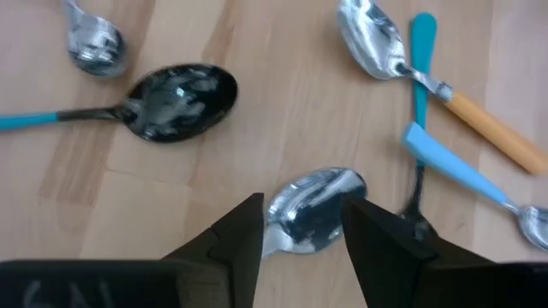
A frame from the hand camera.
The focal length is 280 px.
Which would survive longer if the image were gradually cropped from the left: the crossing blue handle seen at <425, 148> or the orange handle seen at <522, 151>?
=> the orange handle
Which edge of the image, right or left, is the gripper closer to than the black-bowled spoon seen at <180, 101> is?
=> right
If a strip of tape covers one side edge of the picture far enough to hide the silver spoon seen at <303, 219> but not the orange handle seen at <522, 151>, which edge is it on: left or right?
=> left
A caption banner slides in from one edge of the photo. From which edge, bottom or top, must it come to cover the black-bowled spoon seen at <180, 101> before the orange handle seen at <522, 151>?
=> top
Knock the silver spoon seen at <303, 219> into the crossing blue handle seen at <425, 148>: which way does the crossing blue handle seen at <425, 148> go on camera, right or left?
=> right
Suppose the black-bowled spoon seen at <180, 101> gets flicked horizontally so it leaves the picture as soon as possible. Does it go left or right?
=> left
